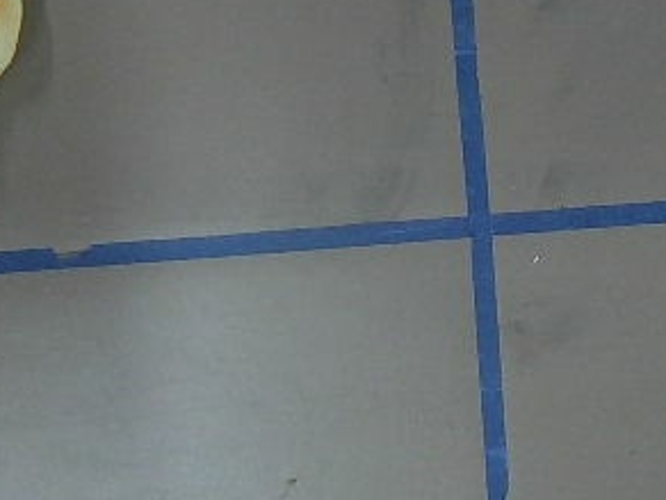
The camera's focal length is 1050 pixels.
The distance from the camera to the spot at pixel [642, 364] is 46.2 cm.
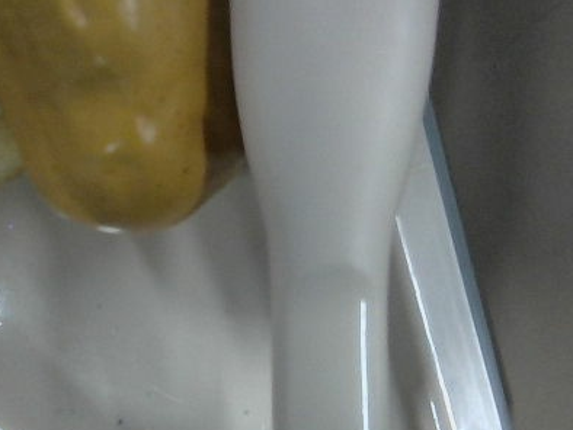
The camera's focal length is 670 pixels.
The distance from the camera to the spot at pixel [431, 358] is 19.5 cm.
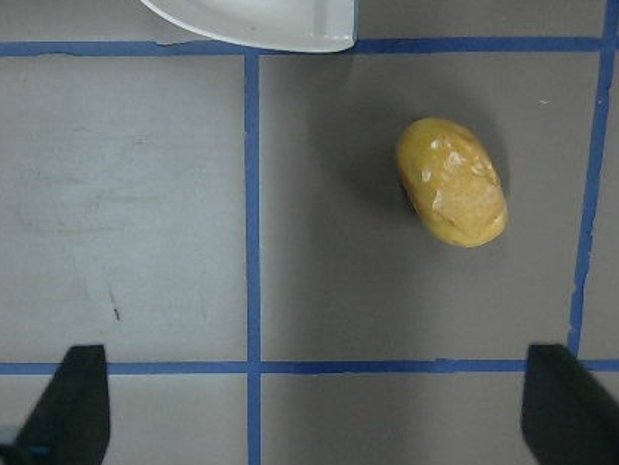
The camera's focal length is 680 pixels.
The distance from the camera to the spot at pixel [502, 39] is 45.7 cm.
